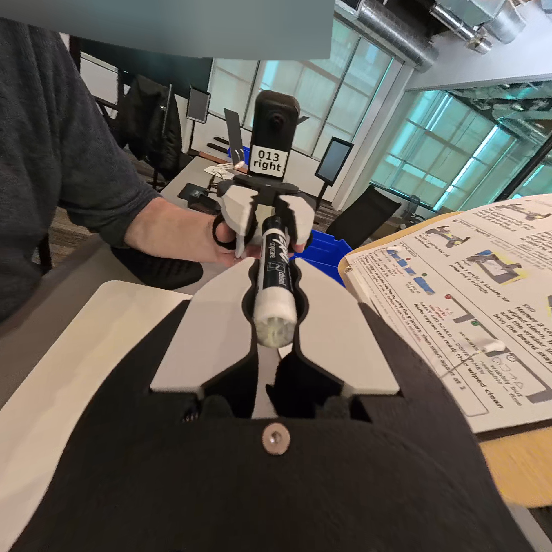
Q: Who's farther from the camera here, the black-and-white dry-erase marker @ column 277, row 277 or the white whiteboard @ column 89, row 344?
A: Of the two, the black-and-white dry-erase marker @ column 277, row 277 and the white whiteboard @ column 89, row 344, the farther is the white whiteboard.
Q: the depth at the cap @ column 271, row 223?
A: The cap @ column 271, row 223 lies at roughly 0.168m from the camera.
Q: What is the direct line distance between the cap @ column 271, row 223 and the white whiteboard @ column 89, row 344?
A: Measured in 3D, the distance from the cap @ column 271, row 223 to the white whiteboard @ column 89, row 344 is 0.304m.
